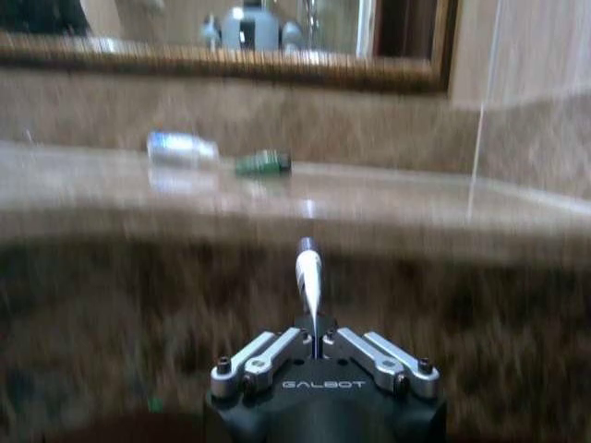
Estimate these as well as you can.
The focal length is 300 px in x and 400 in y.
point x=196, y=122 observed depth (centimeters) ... 63
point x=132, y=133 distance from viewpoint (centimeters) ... 64
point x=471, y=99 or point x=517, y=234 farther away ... point x=471, y=99
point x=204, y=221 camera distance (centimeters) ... 28
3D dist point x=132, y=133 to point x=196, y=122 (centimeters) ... 14
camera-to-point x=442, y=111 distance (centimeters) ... 61
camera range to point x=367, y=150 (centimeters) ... 63
